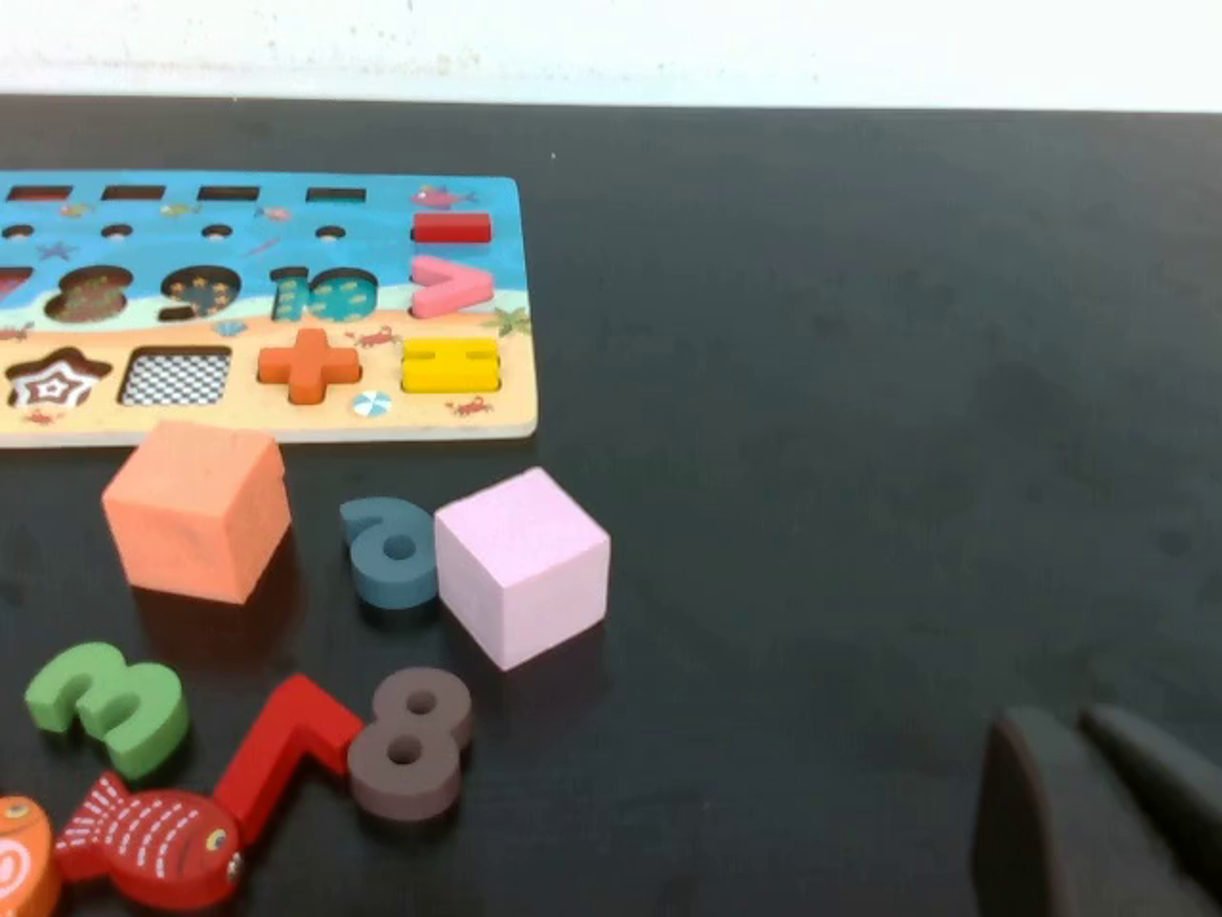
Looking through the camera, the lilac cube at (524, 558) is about 33.2 centimeters away.
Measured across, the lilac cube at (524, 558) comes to 5.4 centimeters.
